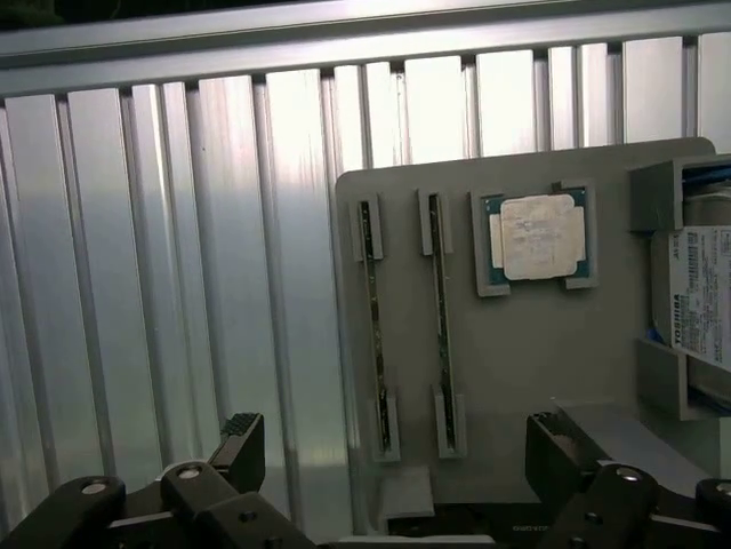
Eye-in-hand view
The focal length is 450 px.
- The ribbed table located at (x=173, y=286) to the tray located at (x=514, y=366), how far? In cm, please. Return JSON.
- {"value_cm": 20.8}
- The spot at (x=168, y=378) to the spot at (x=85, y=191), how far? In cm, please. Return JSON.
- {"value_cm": 12.5}
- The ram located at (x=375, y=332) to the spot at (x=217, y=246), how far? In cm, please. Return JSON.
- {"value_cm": 10.9}
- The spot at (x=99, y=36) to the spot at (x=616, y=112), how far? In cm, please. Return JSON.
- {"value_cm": 29.8}
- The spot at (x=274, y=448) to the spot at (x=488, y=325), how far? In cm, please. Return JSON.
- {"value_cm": 15.1}
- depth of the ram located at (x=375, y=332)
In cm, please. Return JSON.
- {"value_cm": 24.5}
